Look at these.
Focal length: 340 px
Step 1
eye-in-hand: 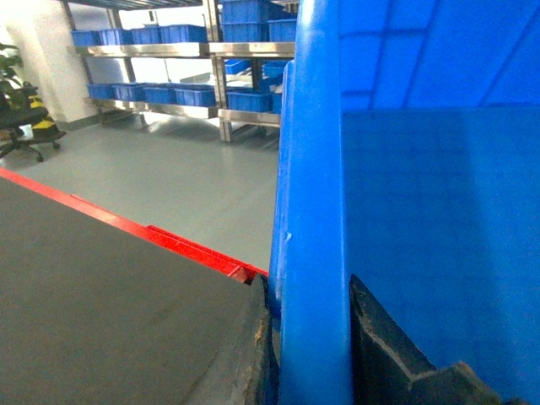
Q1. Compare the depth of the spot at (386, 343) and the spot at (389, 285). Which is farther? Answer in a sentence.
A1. Of the spot at (386, 343) and the spot at (389, 285), the camera is farther from the spot at (389, 285).

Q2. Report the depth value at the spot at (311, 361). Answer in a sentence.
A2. From the viewpoint of this photo, the spot at (311, 361) is 2.8 inches away.

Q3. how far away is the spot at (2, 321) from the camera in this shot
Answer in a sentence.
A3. The camera sees the spot at (2, 321) at a depth of 17.5 inches.

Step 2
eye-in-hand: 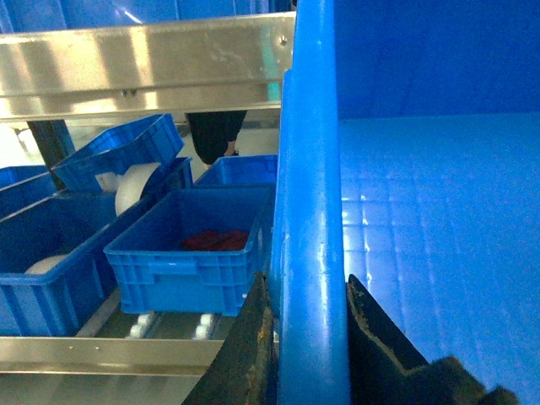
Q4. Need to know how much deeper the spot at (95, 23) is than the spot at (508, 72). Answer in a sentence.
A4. The depth gap between the spot at (508, 72) and the farther spot at (95, 23) is 6.0 inches.

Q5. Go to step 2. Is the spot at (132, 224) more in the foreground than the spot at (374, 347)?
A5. No

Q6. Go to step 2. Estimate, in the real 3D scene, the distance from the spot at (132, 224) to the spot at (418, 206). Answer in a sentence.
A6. distance from the spot at (132, 224) to the spot at (418, 206) is roughly 30.4 inches

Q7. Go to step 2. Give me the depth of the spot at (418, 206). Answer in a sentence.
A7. The camera is separated from the spot at (418, 206) by 10.3 inches.

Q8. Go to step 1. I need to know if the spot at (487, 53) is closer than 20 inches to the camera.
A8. Yes

